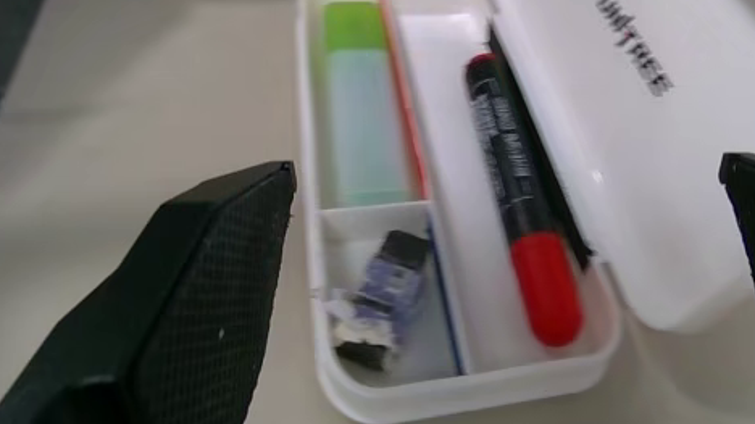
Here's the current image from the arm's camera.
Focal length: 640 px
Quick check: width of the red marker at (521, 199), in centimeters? The red marker at (521, 199): about 1.5 centimeters.
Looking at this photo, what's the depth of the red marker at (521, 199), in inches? I'd estimate 8.1 inches.
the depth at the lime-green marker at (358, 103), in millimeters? Roughly 236 millimeters from the viewpoint.
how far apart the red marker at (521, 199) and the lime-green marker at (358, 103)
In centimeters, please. About 7.2 centimeters apart.
